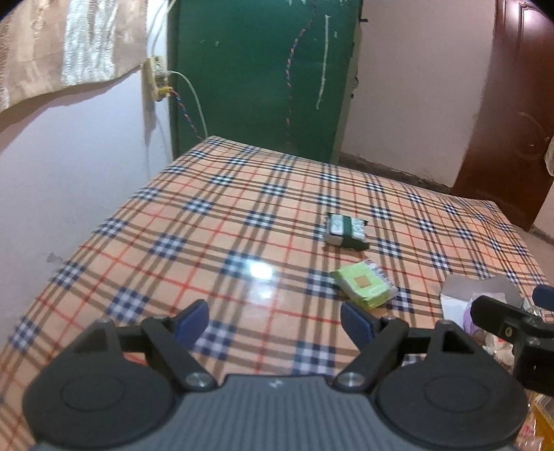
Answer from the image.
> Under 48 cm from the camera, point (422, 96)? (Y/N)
N.
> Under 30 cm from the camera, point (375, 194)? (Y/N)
N.
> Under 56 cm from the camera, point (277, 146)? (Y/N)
N.
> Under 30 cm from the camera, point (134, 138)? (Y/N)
N.
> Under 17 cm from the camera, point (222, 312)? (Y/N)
N.
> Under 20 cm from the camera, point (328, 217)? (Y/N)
N.
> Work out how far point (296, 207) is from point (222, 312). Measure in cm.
About 22 cm.
